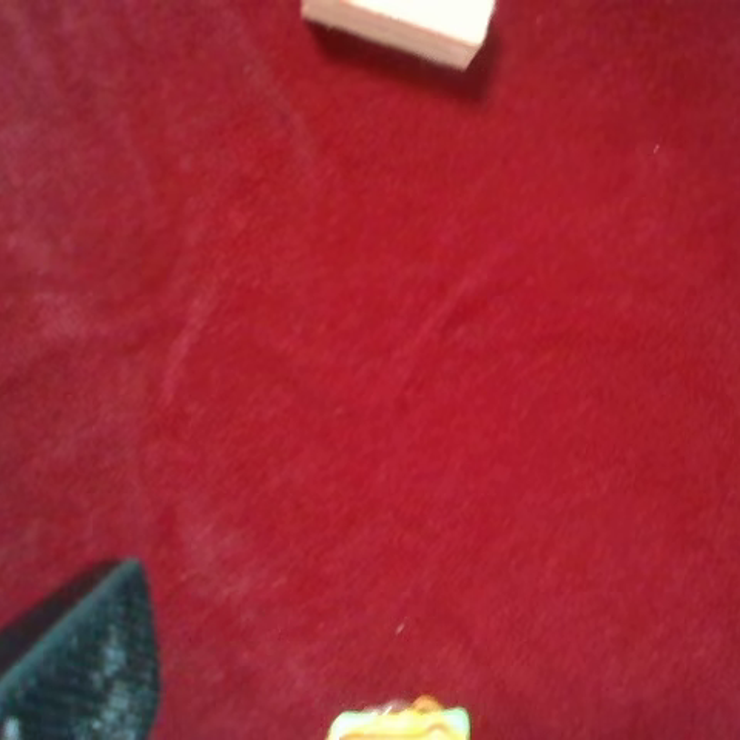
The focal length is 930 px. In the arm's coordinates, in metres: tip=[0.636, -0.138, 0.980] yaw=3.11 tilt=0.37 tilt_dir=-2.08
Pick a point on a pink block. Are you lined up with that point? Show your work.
Pink block: pixel (398, 23)
Going straight down, the gripper lands at: (383, 413)
Error right in the picture ≈ 0.006 m
Error up in the picture ≈ 0.145 m
Picture right, in the arm's axes = (cos(yaw), sin(yaw)) = (cos(3.11), sin(3.11)) = (-1.000, 0.032)
Picture up, in the arm's axes = (-sin(yaw), cos(yaw)) = (-0.032, -1.000)
Move = error right × picture right + error up × picture up = 0.006 × (-1.000, 0.032) + 0.145 × (-0.032, -1.000) = (-0.011, -0.145) m
New position = tip + move = (0.636, -0.138) + (-0.011, -0.145) = (0.625, -0.283) m
Distance to move = √((-0.011)² + (-0.145)²) = 0.145 m
Lined up (within 0.02 m)? 0.145 ≥ 0.02, so no
